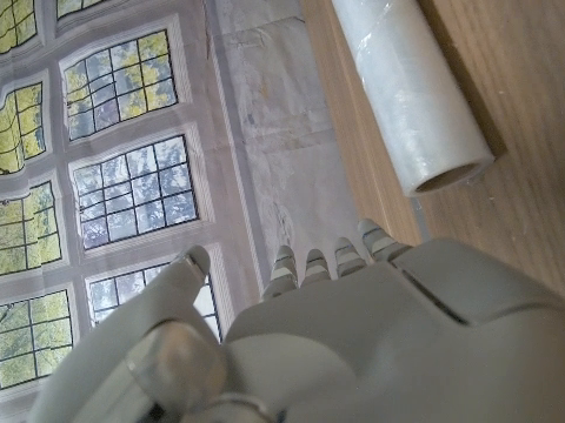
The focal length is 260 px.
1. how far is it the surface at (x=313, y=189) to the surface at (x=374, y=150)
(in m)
0.199 m
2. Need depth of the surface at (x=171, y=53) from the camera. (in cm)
55.7 cm
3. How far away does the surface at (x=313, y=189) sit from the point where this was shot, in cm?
51.1 cm
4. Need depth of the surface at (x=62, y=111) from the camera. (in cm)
58.5 cm
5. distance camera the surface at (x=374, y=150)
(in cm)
32.1 cm
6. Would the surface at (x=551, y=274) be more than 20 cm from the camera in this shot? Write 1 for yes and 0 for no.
0
